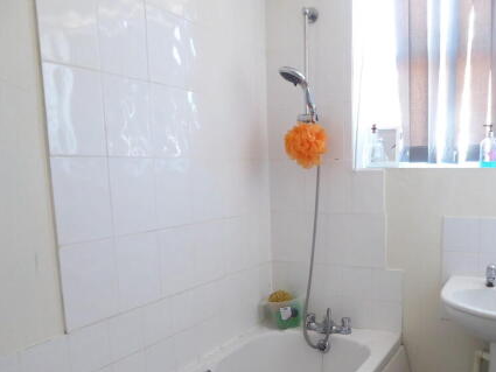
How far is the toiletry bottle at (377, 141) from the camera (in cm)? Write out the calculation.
Edge pixels: (376, 124), (376, 164)
Real size ≈ 19.0 cm
Size in pixels = 164 − 124 = 40 px
Focal length ≈ 490 px
Depth = focal length × real size / size in pixels = 490 × 19.0 / 40 = 232.8 cm
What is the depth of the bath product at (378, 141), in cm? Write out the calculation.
Edge pixels: (372, 124), (381, 164)
Real size ≈ 19.6 cm
Size in pixels = √((381 − 372)² + (164 − 124)²) = 41 px
Depth = focal length × real size / size in pixels = 490 × 19.6 / 41 = 234.2 cm
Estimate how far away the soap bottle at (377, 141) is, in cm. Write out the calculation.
Edge pixels: (372, 124), (381, 164)
Real size ≈ 19.6 cm
Size in pixels = √((381 − 372)² + (164 − 124)²) = 41 px
Depth = focal length × real size / size in pixels = 490 × 19.6 / 41 = 234.2 cm
